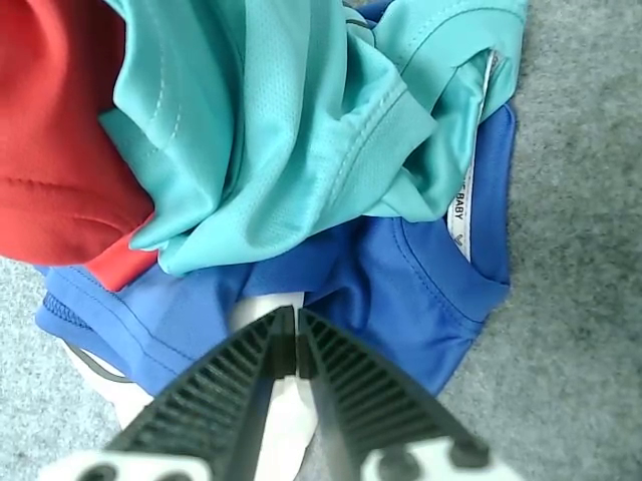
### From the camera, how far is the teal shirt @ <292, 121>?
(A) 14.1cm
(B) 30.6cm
(A) 14.1cm

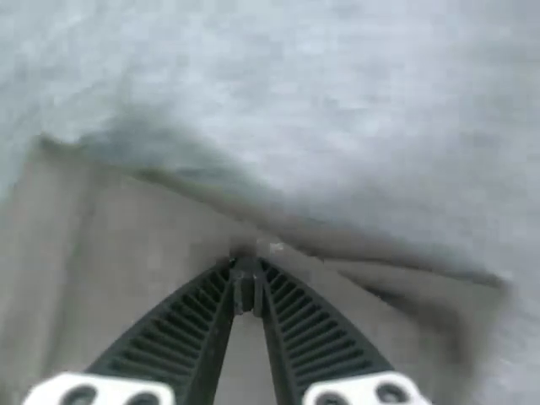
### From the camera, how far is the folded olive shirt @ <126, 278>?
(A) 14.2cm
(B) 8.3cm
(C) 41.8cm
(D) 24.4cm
(A) 14.2cm

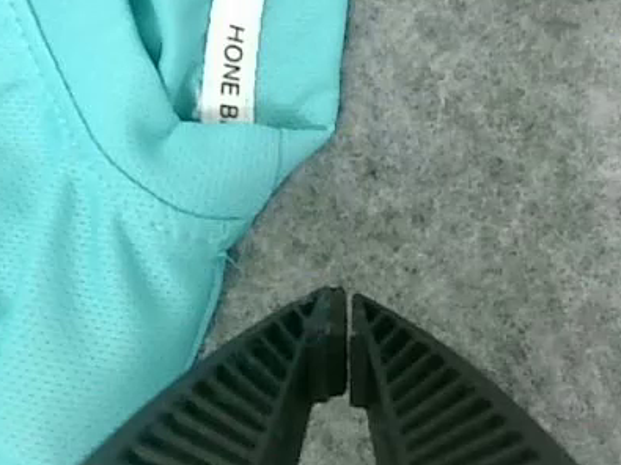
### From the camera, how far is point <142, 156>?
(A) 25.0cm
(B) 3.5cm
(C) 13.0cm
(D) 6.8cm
(C) 13.0cm

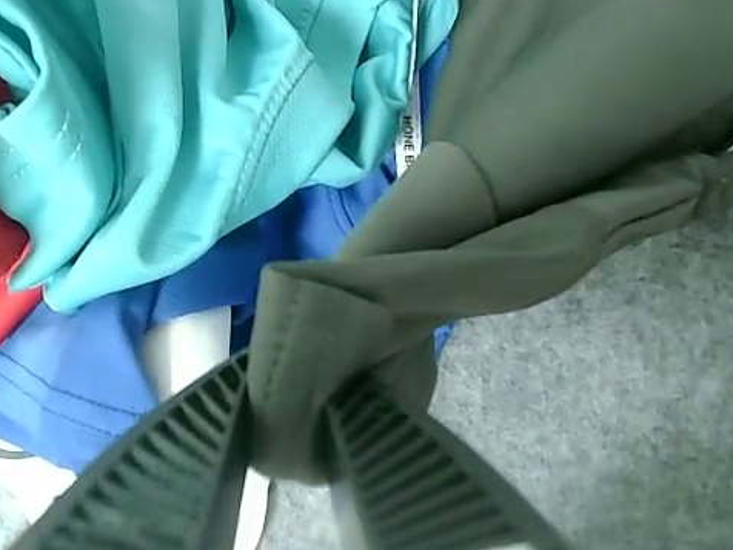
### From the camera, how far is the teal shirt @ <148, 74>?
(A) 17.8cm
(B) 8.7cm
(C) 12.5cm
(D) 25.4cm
(A) 17.8cm

